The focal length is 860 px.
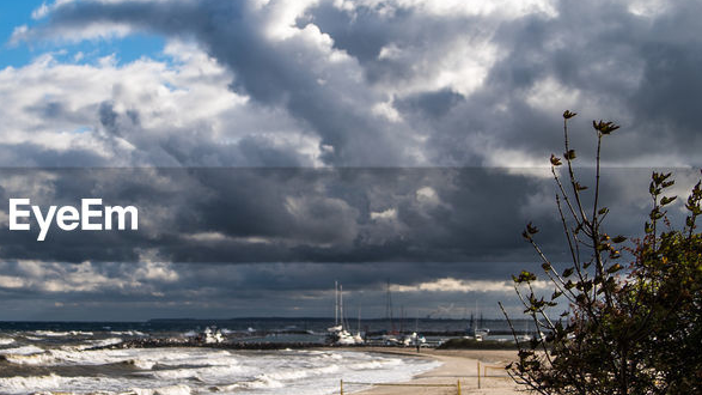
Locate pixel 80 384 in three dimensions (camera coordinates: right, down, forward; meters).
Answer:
(-11.29, 7.87, 34.64)

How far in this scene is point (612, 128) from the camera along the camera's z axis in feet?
13.1

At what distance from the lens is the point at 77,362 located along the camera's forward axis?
168ft

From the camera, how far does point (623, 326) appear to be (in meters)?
4.26

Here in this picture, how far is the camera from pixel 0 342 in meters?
71.6

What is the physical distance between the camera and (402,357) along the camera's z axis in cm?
7670

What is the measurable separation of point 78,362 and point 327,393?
912 inches

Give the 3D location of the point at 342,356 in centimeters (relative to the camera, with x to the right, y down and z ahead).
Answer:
(-93, 1391, 7602)

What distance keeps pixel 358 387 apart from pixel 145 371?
12819 mm

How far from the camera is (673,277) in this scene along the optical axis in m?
4.73

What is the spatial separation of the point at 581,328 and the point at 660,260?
57 cm

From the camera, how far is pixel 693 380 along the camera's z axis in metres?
4.90

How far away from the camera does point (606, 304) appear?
4417mm

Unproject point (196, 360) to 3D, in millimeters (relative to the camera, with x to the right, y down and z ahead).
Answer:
(-10771, 11409, 58907)

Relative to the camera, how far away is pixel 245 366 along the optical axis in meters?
53.0
